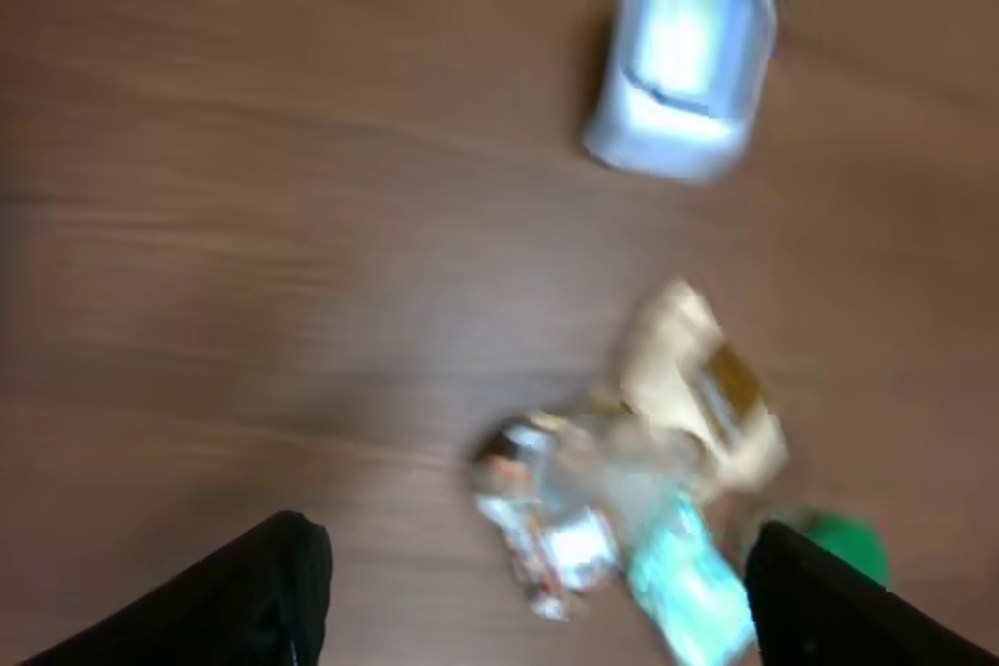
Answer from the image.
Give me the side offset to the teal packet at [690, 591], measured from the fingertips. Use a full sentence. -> The TCP must translate sideways to align with the teal packet at [690, 591], by 11.2 centimeters right.
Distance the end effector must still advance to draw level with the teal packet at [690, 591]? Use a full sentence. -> The approach-axis offset between the TCP and the teal packet at [690, 591] is 23.0 centimeters.
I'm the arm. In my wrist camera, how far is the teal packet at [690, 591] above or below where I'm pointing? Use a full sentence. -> In end-effector coordinates, the vertical delta from the gripper's pointing axis to the teal packet at [690, 591] is 27.8 centimeters down.
